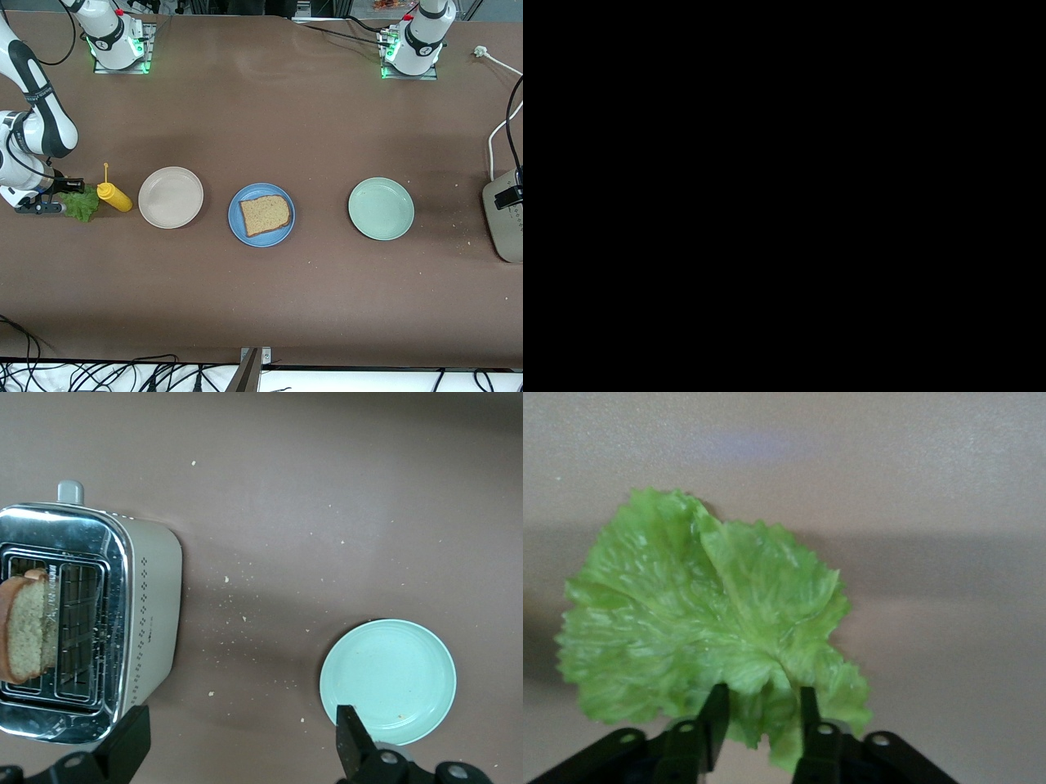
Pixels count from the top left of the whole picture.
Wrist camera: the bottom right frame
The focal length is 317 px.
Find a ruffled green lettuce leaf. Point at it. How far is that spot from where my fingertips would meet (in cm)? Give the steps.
Where the fingertips would meet: at (765, 704), depth ≈ 16.4 cm
Ruffled green lettuce leaf: at (710, 629), depth ≈ 13.7 cm
Ahead = object depth - fingertip depth = 13.7 - 16.4 = -2.7 cm
Right of the fingertips ≈ -2.2 cm
Down from the fingertips ≈ -4.2 cm
Distance = √(ahead² + right² + down²) = √((-2.7)² + (-2.2)² + (-4.2)²) = 5.5 cm
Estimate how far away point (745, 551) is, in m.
0.13
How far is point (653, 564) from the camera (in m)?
0.13
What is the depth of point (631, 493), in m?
0.14
